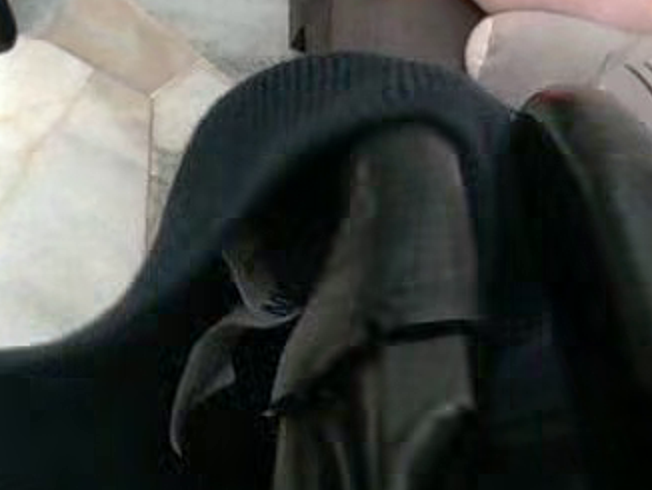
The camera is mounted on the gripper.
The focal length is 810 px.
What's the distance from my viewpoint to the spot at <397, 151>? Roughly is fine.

Depth: 8 centimetres.

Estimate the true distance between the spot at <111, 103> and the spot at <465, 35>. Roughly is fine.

Around 52 centimetres, point to point.

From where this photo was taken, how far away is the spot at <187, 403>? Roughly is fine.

Estimated at 11 centimetres.

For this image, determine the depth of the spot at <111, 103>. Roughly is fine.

It's 110 centimetres away.

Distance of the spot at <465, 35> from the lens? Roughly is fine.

It's 81 centimetres away.

